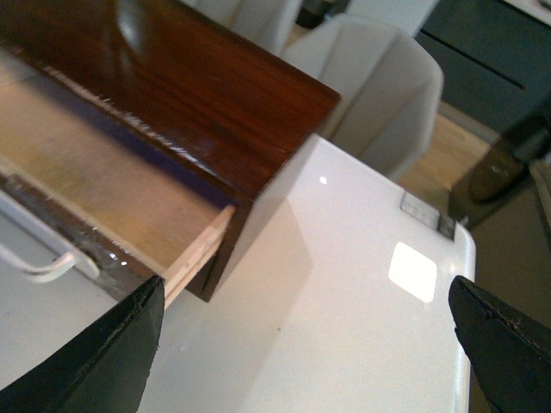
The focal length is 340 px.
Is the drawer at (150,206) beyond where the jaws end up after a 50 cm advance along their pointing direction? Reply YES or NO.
NO
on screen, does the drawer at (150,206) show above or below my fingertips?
The drawer at (150,206) appears above the fingertips in the image.
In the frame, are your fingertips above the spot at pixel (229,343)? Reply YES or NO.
YES.
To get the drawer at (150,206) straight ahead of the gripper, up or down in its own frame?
Move down.
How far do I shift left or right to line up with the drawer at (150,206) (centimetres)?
It's 13.7 cm to the left.
